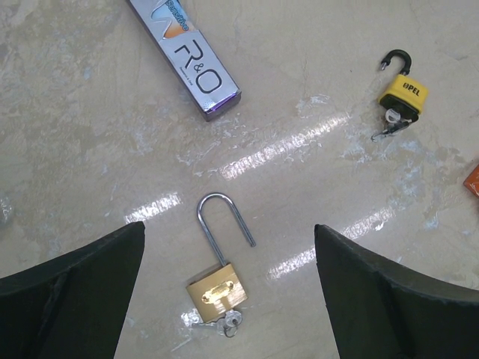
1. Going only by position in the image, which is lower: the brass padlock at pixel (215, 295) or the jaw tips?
the brass padlock at pixel (215, 295)
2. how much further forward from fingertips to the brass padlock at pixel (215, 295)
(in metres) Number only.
0.04
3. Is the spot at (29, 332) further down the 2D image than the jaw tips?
yes
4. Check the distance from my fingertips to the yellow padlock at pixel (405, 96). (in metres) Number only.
0.31
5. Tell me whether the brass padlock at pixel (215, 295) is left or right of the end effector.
left
